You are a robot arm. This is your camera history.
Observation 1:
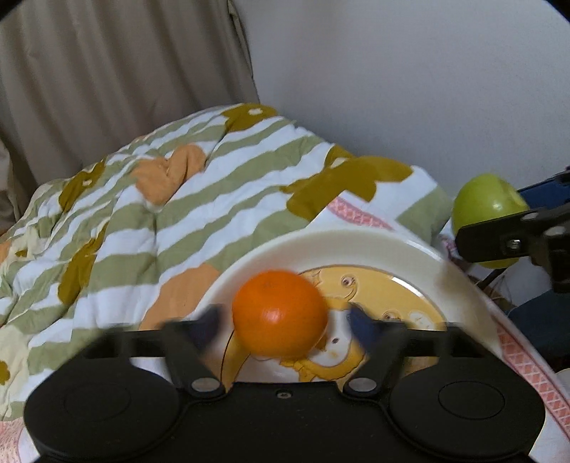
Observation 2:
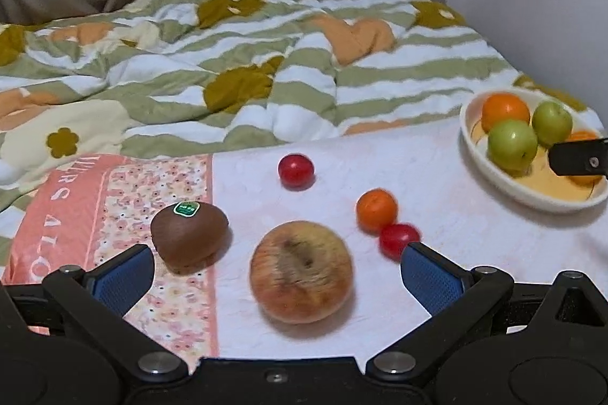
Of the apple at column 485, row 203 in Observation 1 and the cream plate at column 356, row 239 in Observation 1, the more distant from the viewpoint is the cream plate.
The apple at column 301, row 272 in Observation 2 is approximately 7 centimeters in width.
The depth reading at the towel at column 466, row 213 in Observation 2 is 34 centimeters.
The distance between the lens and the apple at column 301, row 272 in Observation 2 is 24 centimeters.
